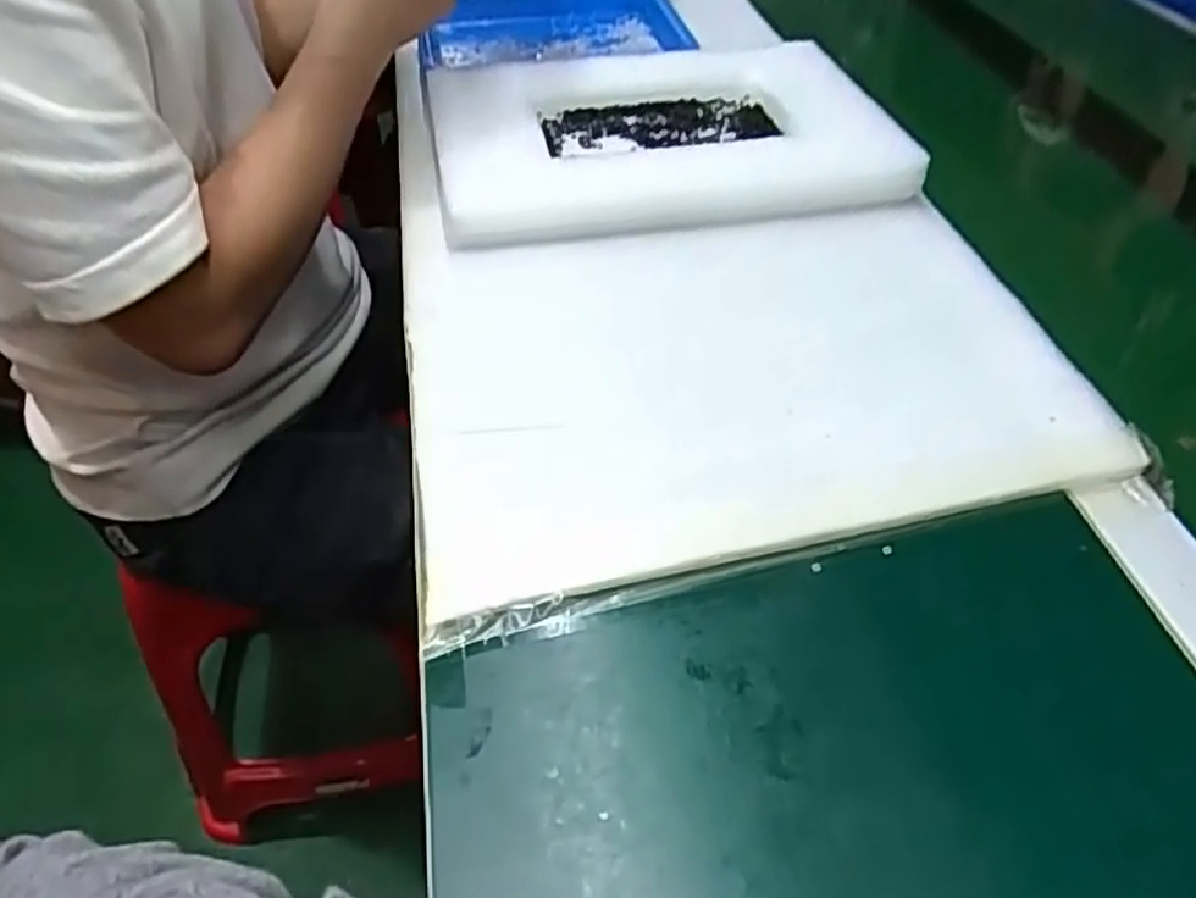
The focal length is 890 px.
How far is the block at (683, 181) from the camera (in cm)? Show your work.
Opposite edges: (439, 190), (924, 149)
Actual size ≈ 32.2 cm
Apparent size = √((924 - 439)² + (190 - 149)²) = 487 px
Distance from the camera = focal length × actual size / apparent size = 890 × 32.2 / 487 = 58.8 cm
